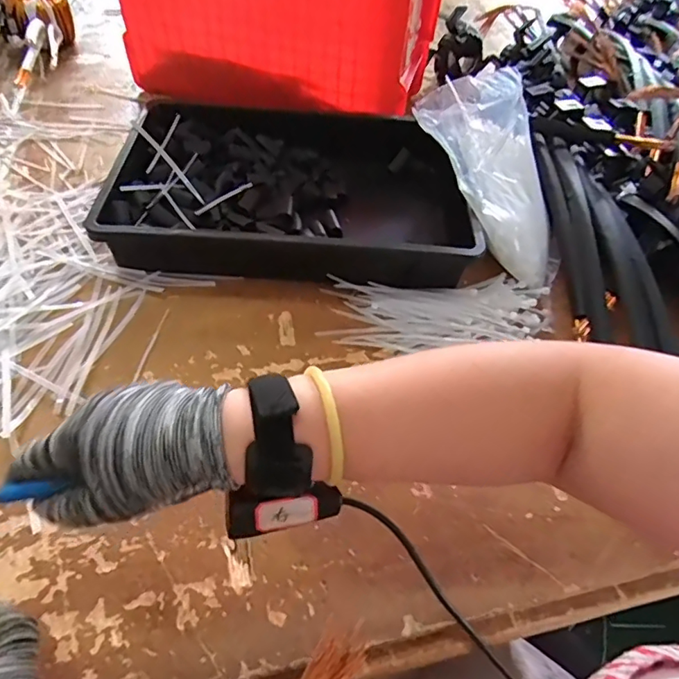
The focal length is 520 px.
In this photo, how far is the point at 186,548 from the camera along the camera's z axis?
1.187 ft

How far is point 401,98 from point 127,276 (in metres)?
0.394

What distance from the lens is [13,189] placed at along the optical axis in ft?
1.883

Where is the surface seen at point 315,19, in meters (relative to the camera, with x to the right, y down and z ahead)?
(-0.028, -0.375, 0.611)

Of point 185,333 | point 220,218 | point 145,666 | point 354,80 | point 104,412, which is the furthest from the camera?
point 354,80

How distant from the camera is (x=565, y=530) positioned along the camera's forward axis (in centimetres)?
38.4

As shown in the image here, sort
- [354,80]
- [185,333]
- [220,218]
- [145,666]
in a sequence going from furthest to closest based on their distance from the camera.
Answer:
1. [354,80]
2. [220,218]
3. [185,333]
4. [145,666]

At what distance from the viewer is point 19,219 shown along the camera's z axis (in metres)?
0.548

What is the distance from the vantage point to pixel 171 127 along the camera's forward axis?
23.83 inches

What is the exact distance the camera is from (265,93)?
2.300 feet

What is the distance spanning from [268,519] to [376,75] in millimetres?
549

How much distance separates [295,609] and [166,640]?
0.082 meters

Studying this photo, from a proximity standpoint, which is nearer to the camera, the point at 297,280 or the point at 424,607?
the point at 424,607

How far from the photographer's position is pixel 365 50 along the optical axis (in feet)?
2.041

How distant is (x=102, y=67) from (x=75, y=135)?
0.206 m

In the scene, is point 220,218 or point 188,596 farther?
point 220,218

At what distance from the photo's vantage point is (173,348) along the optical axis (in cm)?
46.6

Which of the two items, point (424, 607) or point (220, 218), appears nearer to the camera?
point (424, 607)

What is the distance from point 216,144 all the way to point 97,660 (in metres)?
0.507

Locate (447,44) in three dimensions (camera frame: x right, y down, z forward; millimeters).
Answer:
(161, -437, 771)

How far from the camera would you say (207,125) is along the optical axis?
0.621 m

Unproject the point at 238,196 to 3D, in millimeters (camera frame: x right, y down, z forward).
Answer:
(-107, -152, 553)

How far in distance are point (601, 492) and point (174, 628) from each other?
274 mm
